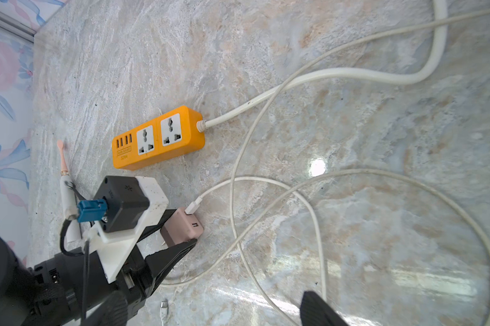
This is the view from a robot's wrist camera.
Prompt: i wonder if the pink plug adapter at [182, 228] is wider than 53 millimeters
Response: Nope.

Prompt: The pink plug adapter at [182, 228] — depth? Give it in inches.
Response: 10.5

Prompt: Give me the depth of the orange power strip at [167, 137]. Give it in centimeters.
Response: 28.1

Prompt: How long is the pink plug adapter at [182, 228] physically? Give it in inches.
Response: 2.0

